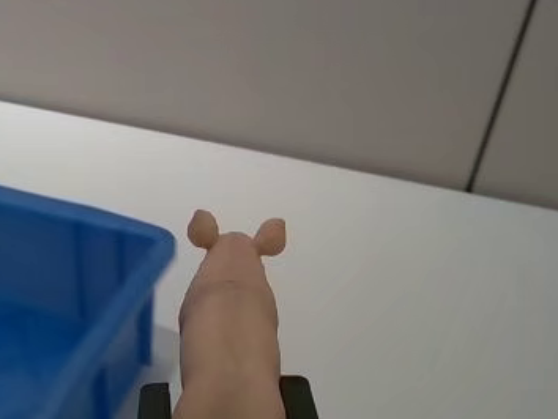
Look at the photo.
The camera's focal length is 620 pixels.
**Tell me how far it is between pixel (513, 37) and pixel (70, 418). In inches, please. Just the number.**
15.6

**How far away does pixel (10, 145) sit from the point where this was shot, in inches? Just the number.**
19.6

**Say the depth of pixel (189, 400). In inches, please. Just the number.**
6.0

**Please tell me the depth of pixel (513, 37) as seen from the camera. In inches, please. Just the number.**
18.3

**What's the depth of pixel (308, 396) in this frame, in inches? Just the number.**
6.5

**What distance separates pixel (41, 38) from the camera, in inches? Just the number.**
21.1

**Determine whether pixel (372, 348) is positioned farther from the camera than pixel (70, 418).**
yes

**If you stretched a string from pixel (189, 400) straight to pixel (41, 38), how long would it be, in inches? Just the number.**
18.5

